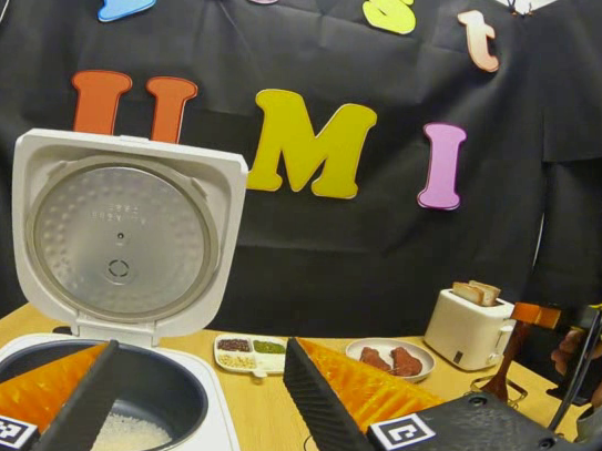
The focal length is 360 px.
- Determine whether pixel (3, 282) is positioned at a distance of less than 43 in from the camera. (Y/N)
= Y
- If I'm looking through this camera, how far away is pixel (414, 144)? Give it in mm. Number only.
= 976
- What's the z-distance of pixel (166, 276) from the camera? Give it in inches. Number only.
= 14.1
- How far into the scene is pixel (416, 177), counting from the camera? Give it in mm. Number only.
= 991
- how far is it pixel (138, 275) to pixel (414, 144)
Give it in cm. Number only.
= 86.9
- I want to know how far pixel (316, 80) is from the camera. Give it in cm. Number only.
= 84.6
